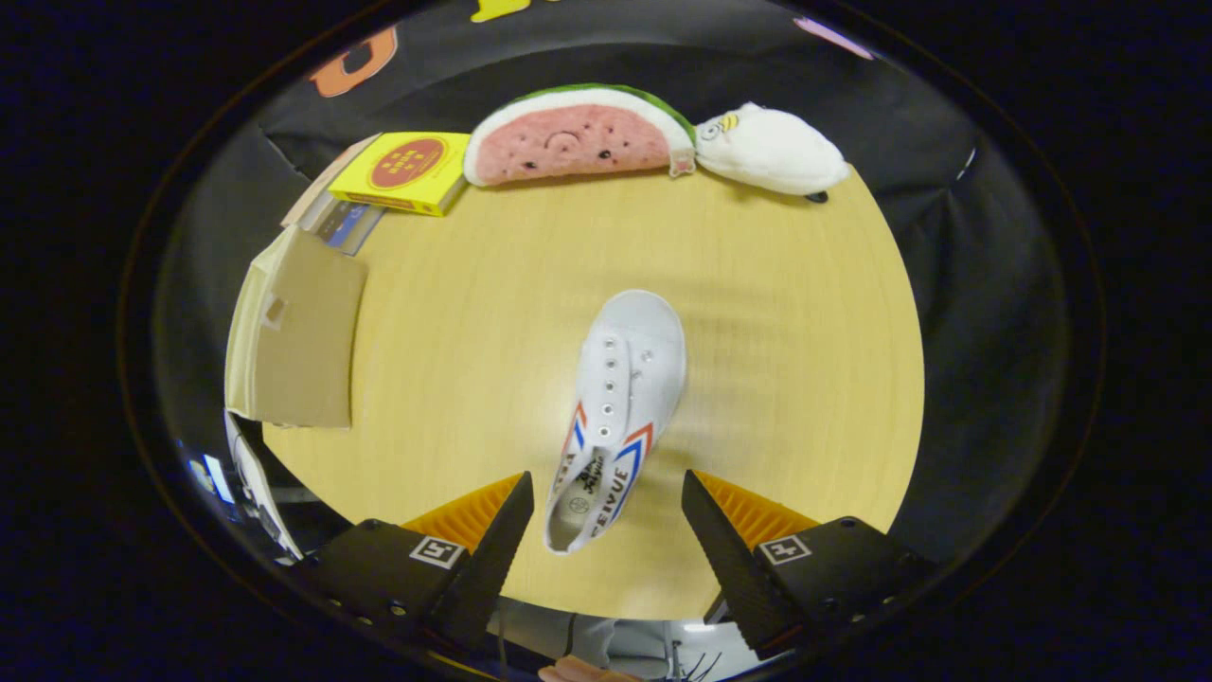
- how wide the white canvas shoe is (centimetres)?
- 6.3 cm
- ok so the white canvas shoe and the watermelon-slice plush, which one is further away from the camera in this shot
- the watermelon-slice plush
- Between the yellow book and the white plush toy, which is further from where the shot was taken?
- the yellow book
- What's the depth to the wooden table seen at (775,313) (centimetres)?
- 26.0 cm
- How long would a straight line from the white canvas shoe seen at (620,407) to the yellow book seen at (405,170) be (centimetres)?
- 49.5 cm
